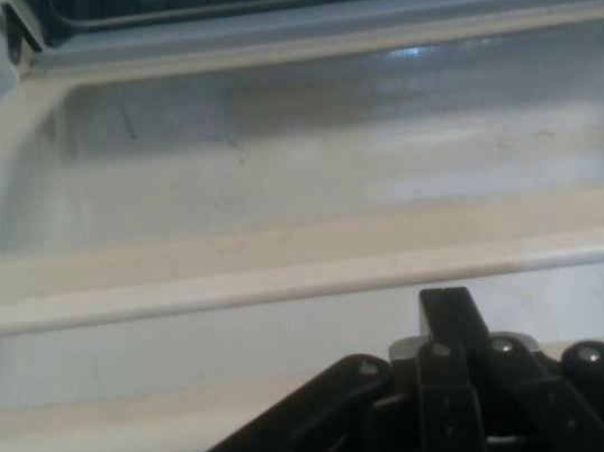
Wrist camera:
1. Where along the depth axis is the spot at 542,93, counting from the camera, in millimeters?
393 millimeters
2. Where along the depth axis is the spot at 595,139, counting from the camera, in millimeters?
379 millimeters
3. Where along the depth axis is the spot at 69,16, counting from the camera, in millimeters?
406 millimeters
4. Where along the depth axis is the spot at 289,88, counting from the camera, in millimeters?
413 millimeters
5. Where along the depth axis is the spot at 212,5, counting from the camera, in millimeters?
421 millimeters
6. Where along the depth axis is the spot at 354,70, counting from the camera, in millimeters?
414 millimeters
